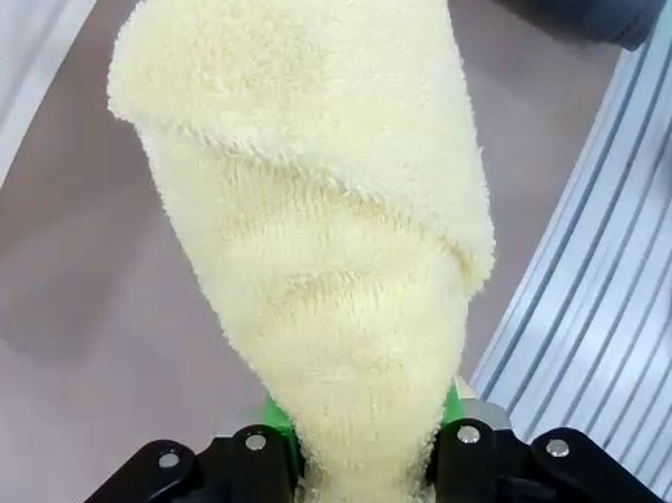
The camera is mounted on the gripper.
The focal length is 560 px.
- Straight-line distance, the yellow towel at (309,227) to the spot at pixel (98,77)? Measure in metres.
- approximately 0.279 m
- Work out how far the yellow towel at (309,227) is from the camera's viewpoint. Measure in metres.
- approximately 0.085 m
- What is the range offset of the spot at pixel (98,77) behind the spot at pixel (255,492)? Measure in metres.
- approximately 0.212 m
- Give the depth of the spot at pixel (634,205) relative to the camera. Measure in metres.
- approximately 0.490 m
